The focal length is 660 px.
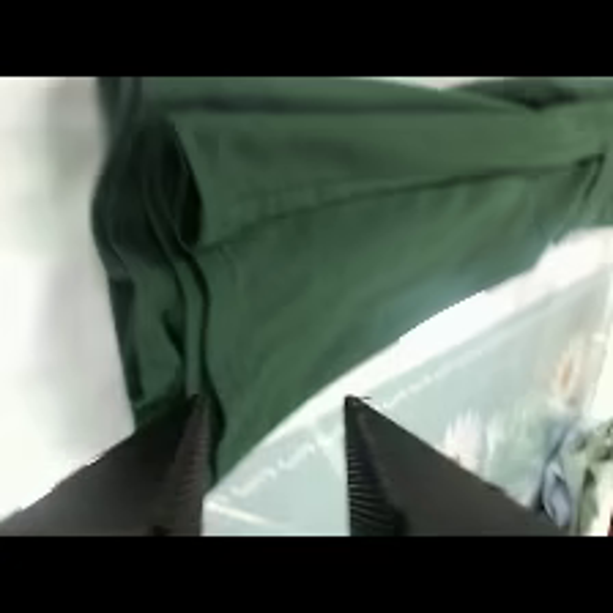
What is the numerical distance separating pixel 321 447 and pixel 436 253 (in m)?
0.14

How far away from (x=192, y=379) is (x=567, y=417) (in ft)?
2.21

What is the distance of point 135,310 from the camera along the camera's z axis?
0.23 meters

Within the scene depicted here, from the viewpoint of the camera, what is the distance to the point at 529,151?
46.5cm

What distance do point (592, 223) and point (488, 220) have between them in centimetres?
23.4

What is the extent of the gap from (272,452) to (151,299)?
0.13m

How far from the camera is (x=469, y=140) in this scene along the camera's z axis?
394 mm

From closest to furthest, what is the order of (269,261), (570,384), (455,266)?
(269,261), (455,266), (570,384)

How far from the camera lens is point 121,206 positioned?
22.4 centimetres

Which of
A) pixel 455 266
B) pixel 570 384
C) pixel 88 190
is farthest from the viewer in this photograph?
pixel 570 384

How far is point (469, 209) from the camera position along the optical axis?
42.2cm

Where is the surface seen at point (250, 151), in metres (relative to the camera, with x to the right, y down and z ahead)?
(-0.014, -0.066, 0.261)

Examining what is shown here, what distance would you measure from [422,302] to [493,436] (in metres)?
0.24

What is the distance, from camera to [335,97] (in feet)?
0.97

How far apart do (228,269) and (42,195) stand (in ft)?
0.26

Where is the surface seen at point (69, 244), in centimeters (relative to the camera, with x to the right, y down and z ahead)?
(-7.1, -2.4, 21.5)

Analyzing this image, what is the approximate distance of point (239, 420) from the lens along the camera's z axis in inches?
11.36

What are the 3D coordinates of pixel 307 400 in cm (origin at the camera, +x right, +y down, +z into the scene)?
(1.1, 4.4, 34.2)

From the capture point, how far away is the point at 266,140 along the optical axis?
26.6 centimetres

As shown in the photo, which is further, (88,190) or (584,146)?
(584,146)

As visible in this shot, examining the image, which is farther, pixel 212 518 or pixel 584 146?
pixel 584 146

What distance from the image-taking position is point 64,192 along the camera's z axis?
0.21m

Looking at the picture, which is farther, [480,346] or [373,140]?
[480,346]
